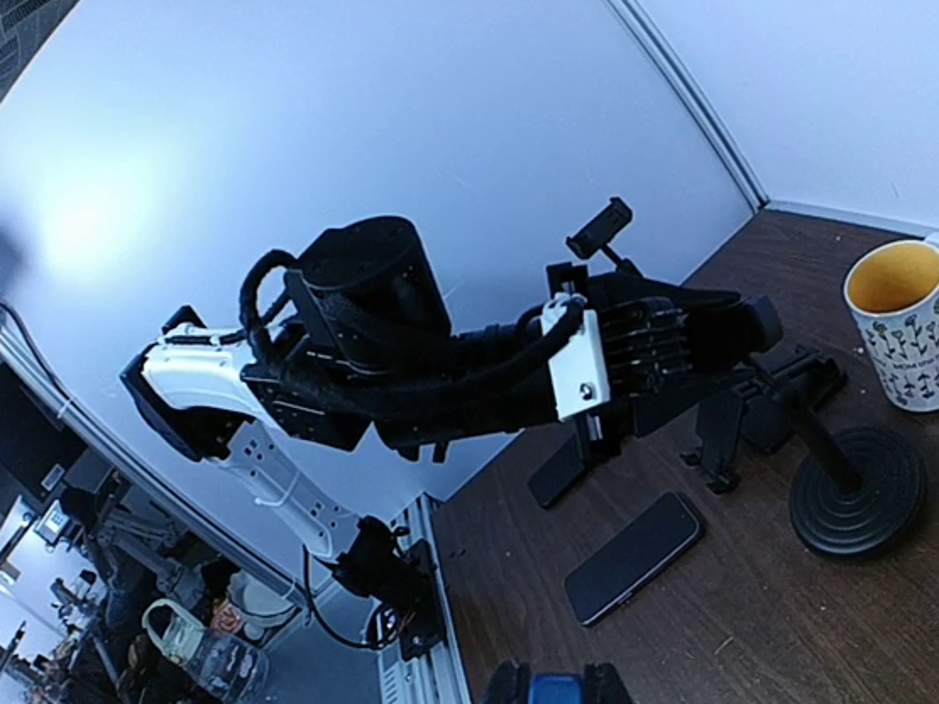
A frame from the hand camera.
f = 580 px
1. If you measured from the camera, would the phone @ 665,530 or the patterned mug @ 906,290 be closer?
the patterned mug
